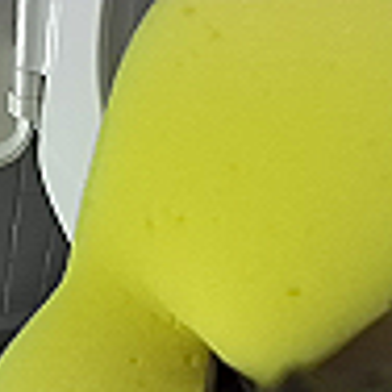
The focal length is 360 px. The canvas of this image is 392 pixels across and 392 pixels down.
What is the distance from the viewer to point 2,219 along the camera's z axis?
68.8 cm

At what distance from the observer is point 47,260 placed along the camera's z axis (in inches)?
32.06

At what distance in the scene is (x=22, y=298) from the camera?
825mm

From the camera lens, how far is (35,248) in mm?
773

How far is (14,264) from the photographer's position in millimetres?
762

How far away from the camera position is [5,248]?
72.6 cm

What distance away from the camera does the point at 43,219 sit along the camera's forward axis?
2.451ft
